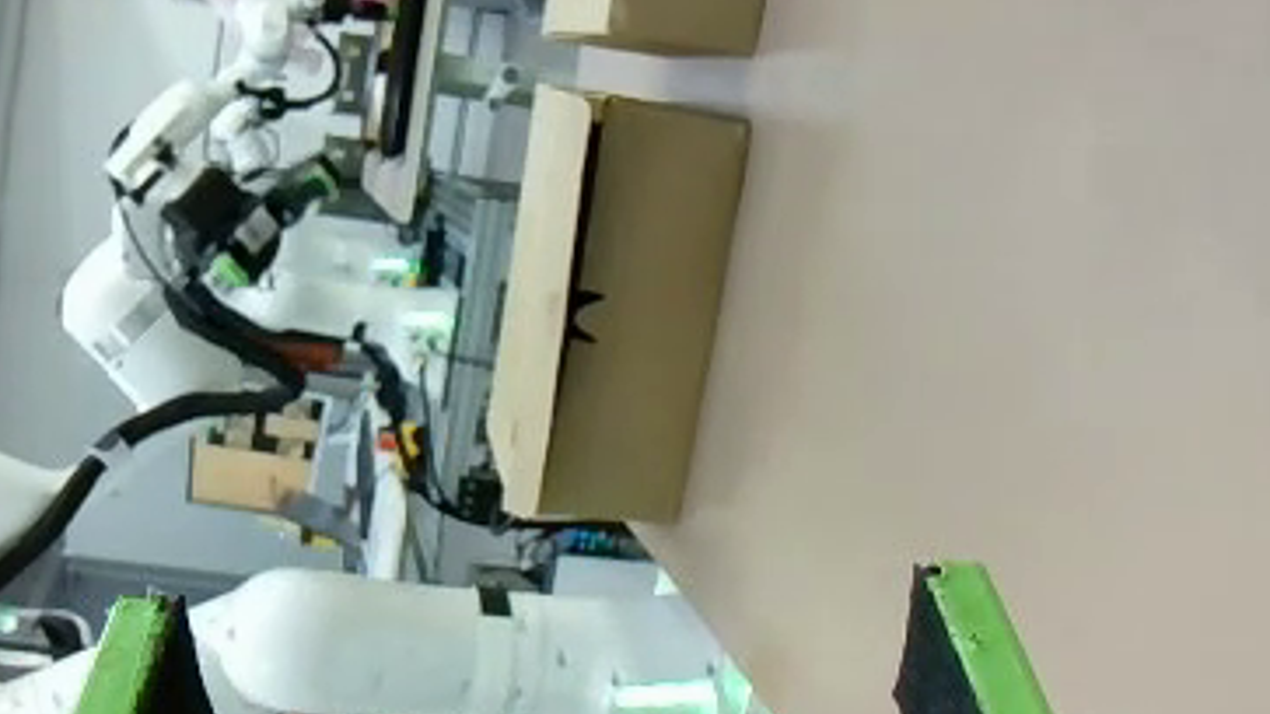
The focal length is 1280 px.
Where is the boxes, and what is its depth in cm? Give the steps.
Position in the image: (617, 295)
Edge pixels: (579, 518), (645, 104)
Apparent span = sqrt((645 - 579)^2 + (518 - 104)^2) = 419 px
Actual span: about 23.7 cm
Distance from the camera = focal length * actual span / apparent span = 1280 * 23.7 / 419 = 72.4 cm
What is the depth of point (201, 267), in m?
1.028
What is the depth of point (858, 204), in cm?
55.6
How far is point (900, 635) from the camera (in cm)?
46.9
